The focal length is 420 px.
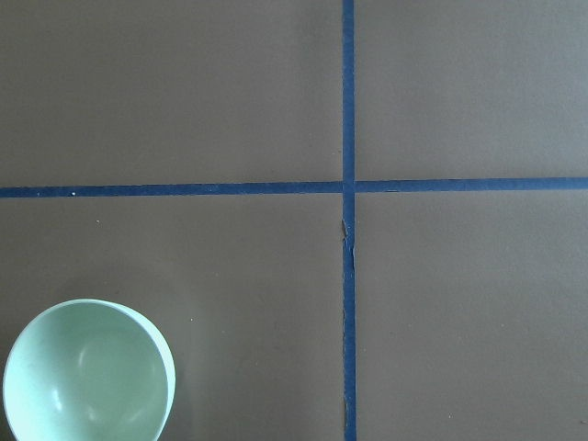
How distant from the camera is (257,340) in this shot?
1.215 feet

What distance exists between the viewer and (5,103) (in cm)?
40.5

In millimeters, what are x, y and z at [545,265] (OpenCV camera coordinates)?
(207, 39, 351)

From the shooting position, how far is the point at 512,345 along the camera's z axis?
35.0cm

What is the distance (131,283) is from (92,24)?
0.247 m

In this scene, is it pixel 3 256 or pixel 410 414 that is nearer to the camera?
pixel 410 414

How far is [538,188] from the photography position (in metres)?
0.355

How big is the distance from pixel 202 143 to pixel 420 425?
1.006ft

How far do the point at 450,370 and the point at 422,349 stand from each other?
0.093 feet

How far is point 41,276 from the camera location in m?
0.393

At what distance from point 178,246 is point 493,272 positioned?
0.273 m

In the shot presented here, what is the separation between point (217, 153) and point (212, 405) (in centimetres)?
22.2

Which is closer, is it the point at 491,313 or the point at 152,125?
the point at 491,313

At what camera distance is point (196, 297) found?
37.8 cm

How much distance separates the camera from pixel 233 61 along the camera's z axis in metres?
0.386

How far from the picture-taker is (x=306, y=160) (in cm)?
37.5

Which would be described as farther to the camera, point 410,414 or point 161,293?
point 161,293

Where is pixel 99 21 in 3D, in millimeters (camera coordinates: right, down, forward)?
(-185, -187, 400)

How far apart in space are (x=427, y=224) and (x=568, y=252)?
116 mm

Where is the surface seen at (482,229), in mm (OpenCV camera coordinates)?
(158, 8, 358)

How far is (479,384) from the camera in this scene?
351 mm
